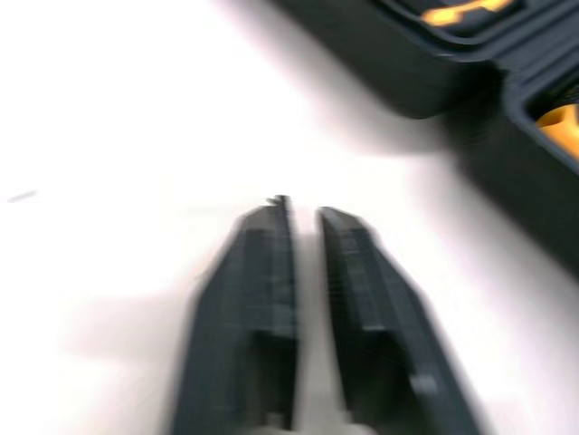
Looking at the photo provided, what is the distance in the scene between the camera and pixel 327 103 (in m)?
0.138

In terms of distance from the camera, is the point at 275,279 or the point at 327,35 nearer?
the point at 275,279

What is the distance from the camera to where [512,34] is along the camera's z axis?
0.114 m

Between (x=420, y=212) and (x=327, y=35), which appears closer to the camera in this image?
(x=420, y=212)

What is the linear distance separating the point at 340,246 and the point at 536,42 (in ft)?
0.336

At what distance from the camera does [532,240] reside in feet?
0.359

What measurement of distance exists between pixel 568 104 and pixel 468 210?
0.048 m

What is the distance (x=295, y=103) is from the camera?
13.8 cm

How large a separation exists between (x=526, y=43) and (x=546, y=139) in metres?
0.041

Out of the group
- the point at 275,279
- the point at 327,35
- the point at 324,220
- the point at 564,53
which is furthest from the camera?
the point at 327,35

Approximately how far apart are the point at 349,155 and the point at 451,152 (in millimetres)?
38

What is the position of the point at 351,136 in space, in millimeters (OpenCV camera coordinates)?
(23, -29, 130)

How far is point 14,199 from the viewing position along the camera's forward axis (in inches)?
4.45

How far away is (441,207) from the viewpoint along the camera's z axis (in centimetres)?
11.6

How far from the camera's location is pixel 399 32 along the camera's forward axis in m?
0.114

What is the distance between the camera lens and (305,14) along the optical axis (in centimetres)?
15.1

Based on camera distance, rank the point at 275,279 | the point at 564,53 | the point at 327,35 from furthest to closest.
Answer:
the point at 327,35 → the point at 564,53 → the point at 275,279

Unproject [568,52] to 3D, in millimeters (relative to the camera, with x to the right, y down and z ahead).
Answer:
(90, -53, 112)

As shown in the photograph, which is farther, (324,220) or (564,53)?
(564,53)

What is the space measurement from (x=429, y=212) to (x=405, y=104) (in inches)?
1.66

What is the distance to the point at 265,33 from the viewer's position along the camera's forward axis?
159mm

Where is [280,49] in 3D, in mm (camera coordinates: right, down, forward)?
(-3, -73, 154)
